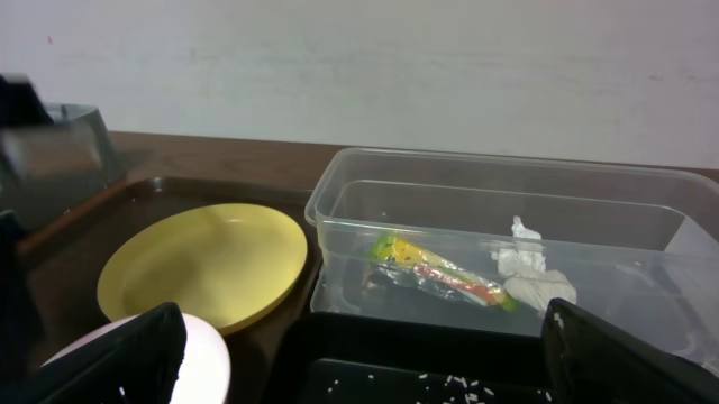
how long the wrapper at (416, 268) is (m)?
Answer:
~0.105 m
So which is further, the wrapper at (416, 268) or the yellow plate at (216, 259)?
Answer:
The yellow plate
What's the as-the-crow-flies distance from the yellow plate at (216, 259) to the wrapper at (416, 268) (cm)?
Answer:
~20.5 cm
